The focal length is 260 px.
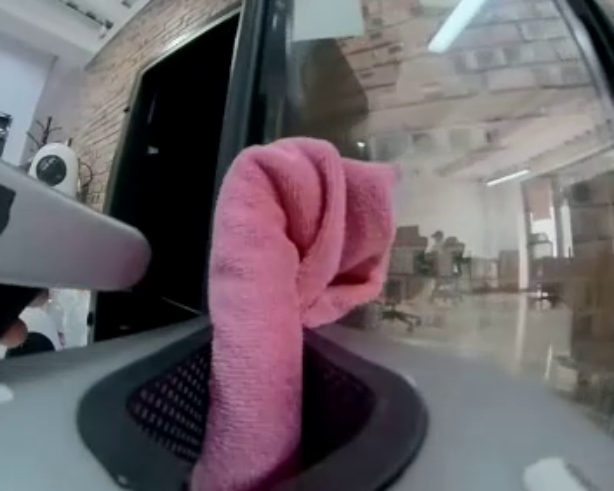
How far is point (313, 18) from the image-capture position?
188mm

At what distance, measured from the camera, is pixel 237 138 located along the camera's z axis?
157 mm

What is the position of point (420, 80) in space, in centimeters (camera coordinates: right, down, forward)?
(9.5, -12.4, 17.8)

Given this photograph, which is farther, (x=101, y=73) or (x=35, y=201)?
(x=101, y=73)

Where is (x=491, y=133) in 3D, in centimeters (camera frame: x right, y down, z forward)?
(14.3, -7.7, 17.2)

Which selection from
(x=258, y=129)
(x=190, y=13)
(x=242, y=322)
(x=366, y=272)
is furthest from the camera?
(x=190, y=13)

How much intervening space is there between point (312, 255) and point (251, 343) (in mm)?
38

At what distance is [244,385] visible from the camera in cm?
7.9

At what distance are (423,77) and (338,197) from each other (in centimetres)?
16.1

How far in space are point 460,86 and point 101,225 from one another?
0.246 m

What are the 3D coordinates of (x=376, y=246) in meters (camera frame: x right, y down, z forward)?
(0.029, 0.001, 0.112)

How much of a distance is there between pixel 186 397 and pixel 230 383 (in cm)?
1.6

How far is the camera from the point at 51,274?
0.182 ft

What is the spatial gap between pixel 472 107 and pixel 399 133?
6.4 centimetres

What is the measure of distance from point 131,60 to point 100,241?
6.332 feet

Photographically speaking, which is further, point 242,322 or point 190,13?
point 190,13

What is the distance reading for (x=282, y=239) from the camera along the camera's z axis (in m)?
0.093

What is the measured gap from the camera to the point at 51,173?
3.225 feet

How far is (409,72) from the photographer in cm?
18.0

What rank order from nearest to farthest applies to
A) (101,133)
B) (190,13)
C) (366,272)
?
1. (366,272)
2. (190,13)
3. (101,133)

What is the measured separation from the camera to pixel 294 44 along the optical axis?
0.187 meters

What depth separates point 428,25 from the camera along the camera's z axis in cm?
17.6

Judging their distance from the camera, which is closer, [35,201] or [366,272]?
[35,201]
